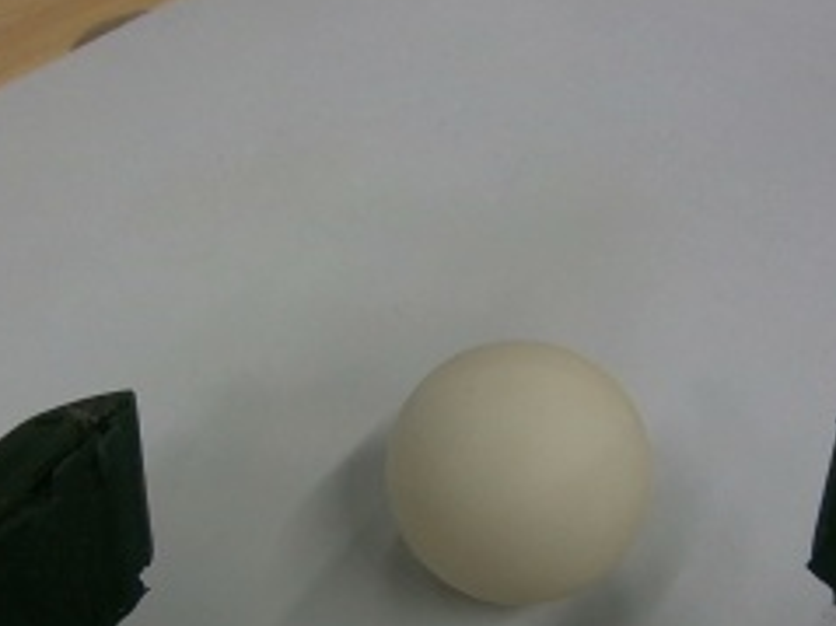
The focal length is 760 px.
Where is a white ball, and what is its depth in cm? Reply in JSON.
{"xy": [519, 445], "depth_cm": 10.1}
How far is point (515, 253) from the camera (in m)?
0.171
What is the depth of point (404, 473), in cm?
10.8
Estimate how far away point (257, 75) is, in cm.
20.6
